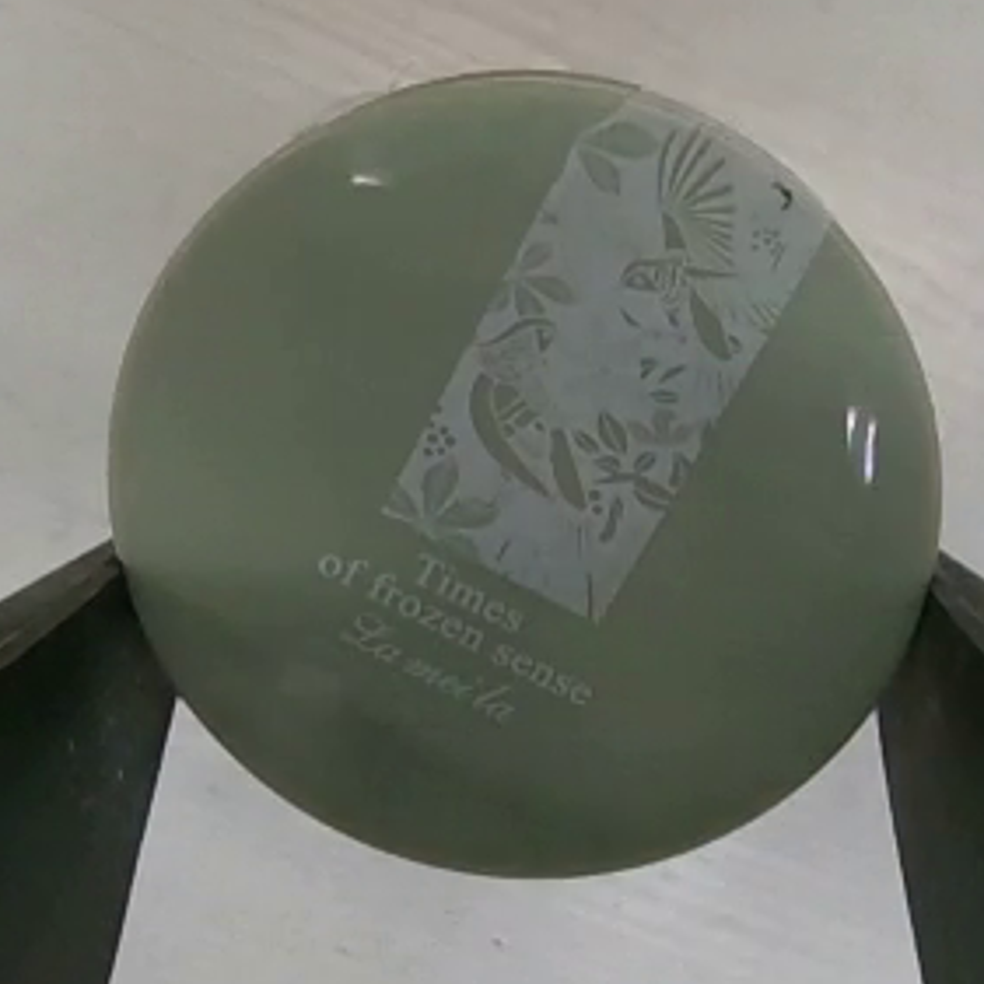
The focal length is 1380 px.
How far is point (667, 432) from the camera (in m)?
0.113
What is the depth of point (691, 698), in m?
0.118
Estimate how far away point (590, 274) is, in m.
0.111
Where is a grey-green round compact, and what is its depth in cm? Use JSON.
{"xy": [527, 477], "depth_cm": 11.4}
